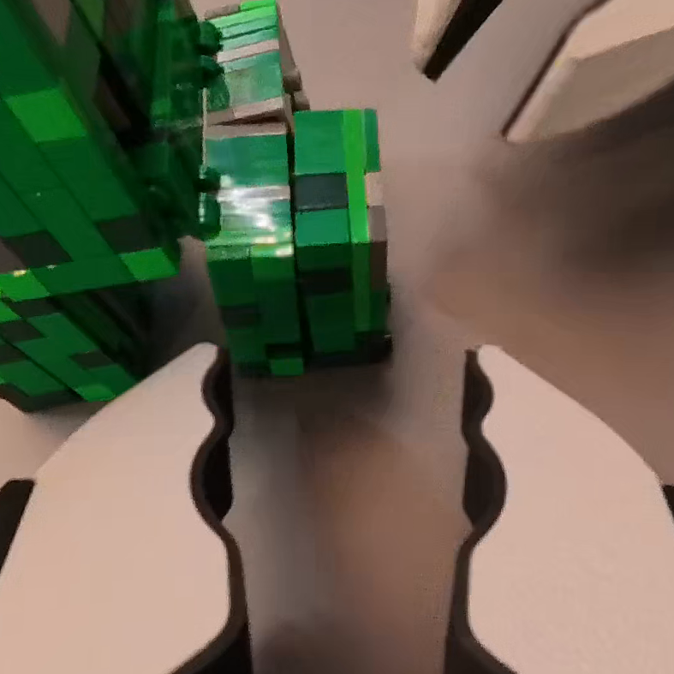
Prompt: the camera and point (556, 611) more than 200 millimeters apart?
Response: No.

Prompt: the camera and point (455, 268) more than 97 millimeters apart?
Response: Yes.

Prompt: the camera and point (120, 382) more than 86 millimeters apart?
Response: Yes.

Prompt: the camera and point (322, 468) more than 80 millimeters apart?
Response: Yes.

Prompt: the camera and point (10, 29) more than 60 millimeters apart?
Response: Yes.

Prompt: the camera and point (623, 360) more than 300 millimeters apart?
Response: No.

